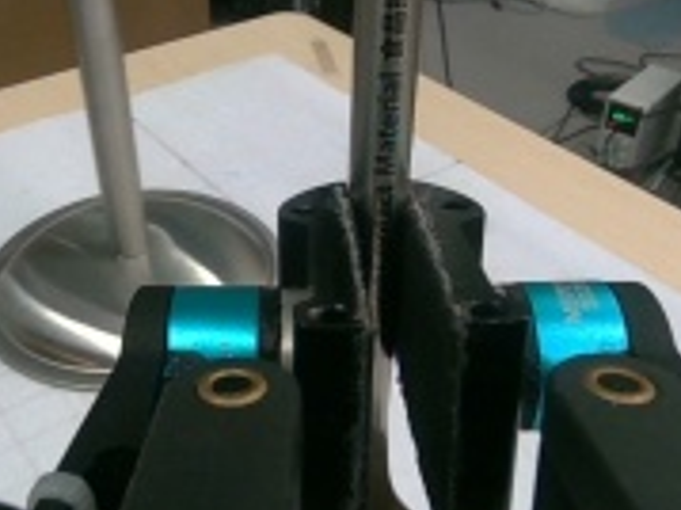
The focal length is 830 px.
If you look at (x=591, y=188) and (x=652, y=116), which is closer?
(x=591, y=188)

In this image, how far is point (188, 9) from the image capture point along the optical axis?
6.626 feet

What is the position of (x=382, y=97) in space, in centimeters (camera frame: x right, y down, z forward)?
(0.5, -1.9, 9.7)

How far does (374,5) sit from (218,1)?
7.541 ft

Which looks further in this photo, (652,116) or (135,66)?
(652,116)

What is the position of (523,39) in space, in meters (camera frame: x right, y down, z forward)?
(0.496, -0.591, 2.280)

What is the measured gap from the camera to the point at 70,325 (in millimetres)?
362

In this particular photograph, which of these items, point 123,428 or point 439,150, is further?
point 439,150

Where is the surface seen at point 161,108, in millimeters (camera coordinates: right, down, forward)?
(-119, -98, 540)

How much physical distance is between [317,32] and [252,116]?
180mm

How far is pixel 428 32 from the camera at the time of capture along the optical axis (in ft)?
7.562

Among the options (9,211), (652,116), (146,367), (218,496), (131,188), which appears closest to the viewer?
(218,496)

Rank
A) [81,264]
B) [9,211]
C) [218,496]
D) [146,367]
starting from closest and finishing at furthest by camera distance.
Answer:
[218,496]
[146,367]
[81,264]
[9,211]

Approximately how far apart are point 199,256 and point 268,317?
0.322 metres

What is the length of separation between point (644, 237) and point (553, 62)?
1.837 meters

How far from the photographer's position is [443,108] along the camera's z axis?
0.576 metres

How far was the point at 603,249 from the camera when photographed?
0.429m

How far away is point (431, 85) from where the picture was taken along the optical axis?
0.605 metres

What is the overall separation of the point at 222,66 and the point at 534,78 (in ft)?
5.272

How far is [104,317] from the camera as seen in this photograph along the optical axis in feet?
1.197

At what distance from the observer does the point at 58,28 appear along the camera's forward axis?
6.003 ft

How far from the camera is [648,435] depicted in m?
0.064
